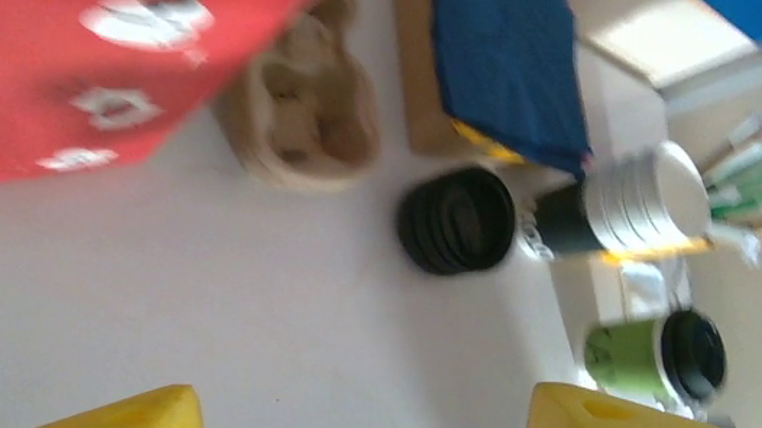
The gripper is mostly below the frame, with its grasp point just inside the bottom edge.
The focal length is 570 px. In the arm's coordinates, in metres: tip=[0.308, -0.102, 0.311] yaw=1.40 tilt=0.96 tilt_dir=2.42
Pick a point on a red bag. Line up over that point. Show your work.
Red bag: pixel (109, 44)
Going straight down, the gripper lands at: (57, 399)
Offset right in the picture ≈ -0.030 m (measured in the arm's xy plane; from this camera angle, the point appears right of the landing spot)
Offset up in the picture ≈ 0.119 m
Picture right, in the arm's axes = (cos(yaw), sin(yaw)) = (cos(1.40), sin(1.40)) = (0.170, 0.985)
Picture up, in the arm's axes = (-sin(yaw), cos(yaw)) = (-0.985, 0.170)
Move = offset right · picture right + offset up · picture up = -0.030 · (0.170, 0.985) + 0.119 · (-0.985, 0.170) = (-0.122, -0.009) m
New position = tip + move = (0.308, -0.102) + (-0.122, -0.009) = (0.186, -0.111) m
Length of the move = √((-0.122)² + (-0.009)²) = 0.122 m
Lined up to begin with (within 0.02 m)? 0.122 ≥ 0.02, so no
